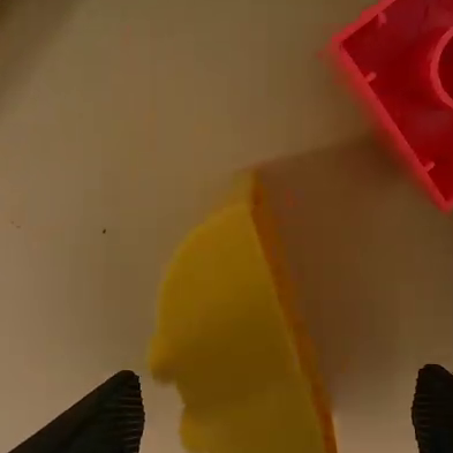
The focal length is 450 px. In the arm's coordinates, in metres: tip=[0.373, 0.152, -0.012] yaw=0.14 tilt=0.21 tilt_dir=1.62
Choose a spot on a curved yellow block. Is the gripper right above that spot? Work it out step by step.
Curved yellow block: pixel (227, 344)
Where the gripper would land: (279, 393)
Gap right in the picture ~ -0.008 m
Gap up in the picture ~ 0.024 m
Picture right, in the arm's axes = (cos(yaw), sin(yaw)) = (cos(0.14), sin(0.14)) = (0.990, 0.140)
Picture up, in the arm's axes = (-sin(yaw), cos(yaw)) = (-0.140, 0.990)
Move = gap right * picture right + gap up * picture up = -0.008 * (0.990, 0.140) + 0.024 * (-0.140, 0.990) = (-0.011, 0.023) m
New position = tip + move = (0.373, 0.152) + (-0.011, 0.023) = (0.362, 0.175) m
Distance to move = sqrt((-0.011)**2 + 0.023**2) = 0.025 m
Lined up (within 0.02 m)? 0.025 >= 0.02, so no
